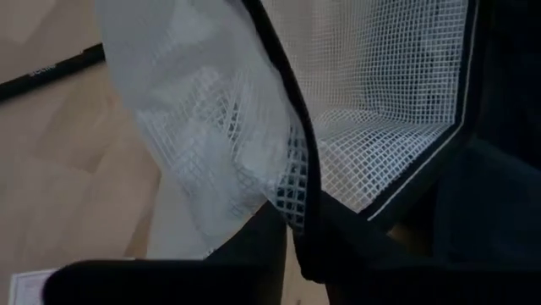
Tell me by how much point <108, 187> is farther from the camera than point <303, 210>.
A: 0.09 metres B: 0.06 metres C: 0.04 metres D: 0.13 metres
D
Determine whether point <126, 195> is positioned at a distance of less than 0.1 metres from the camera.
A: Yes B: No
B
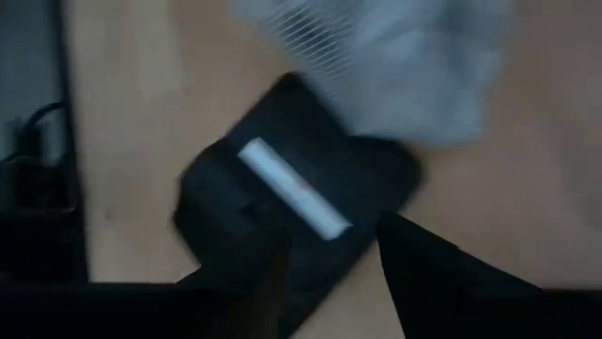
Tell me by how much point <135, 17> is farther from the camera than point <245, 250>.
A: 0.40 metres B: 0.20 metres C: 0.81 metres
B
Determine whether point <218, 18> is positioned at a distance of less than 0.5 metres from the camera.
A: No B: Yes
B
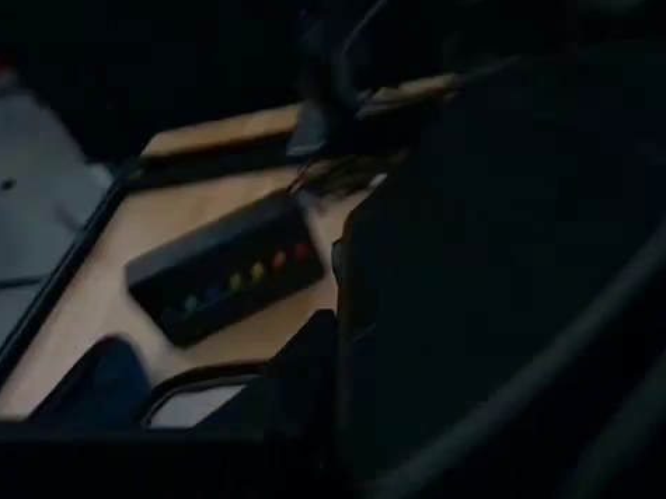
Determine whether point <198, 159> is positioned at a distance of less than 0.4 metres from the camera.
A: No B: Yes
A
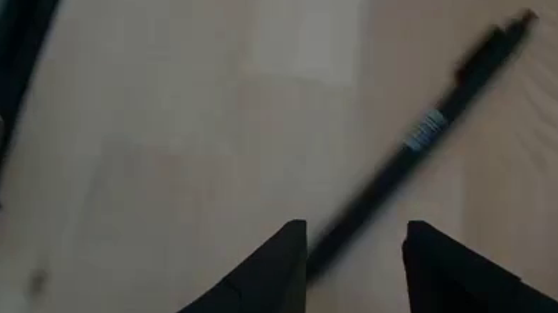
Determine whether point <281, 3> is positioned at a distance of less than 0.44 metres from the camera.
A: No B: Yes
B
